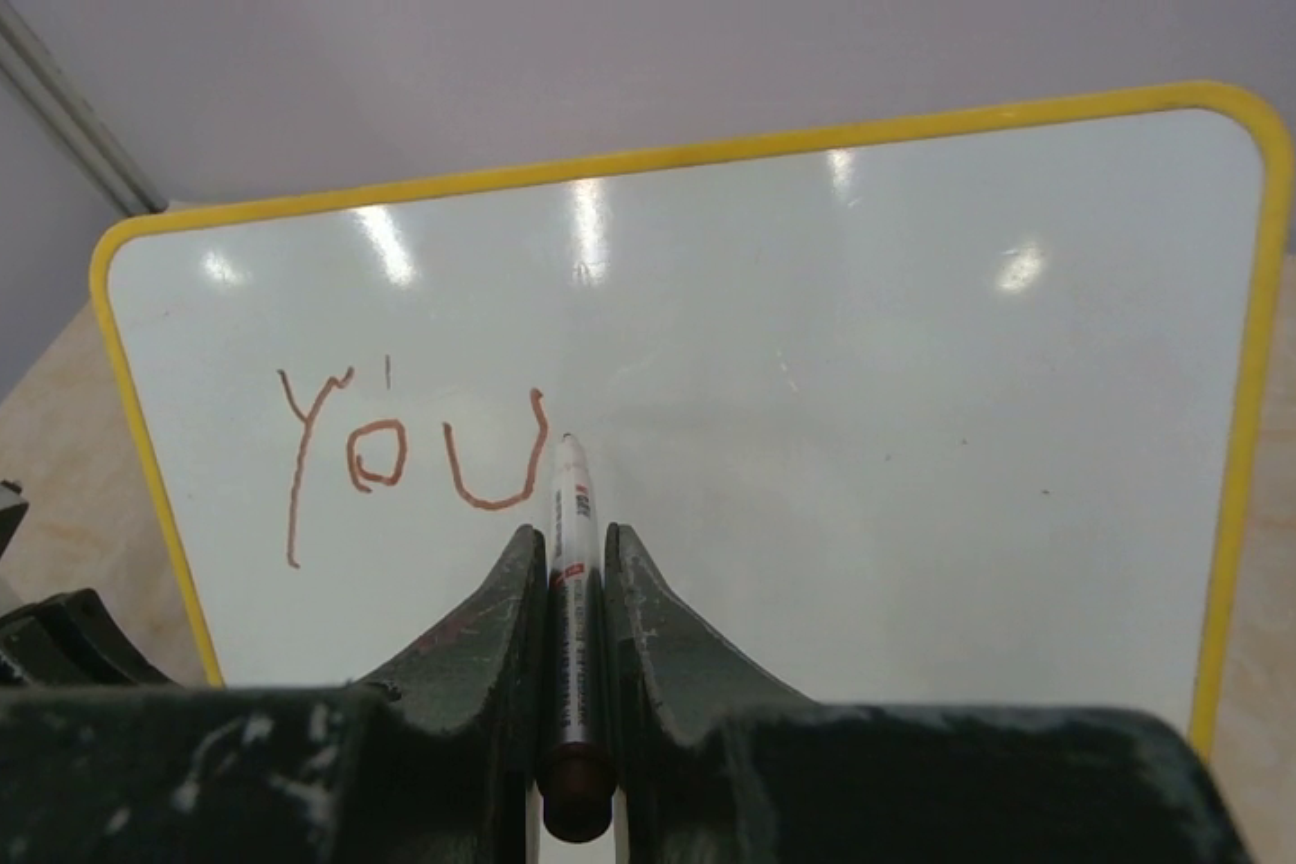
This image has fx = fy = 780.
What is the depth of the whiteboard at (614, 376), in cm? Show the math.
Real span ≈ 34.9 cm
Edge pixels: (111, 344), (1257, 418)
Span in the image = √((1257 - 111)² + (418 - 344)²) = 1148 px
Distance from the camera = focal length × real span / span in the image = 780 × 34.9 / 1148 = 23.7 cm
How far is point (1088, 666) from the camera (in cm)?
23.7
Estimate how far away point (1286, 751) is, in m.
0.315
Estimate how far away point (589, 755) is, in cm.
8.8
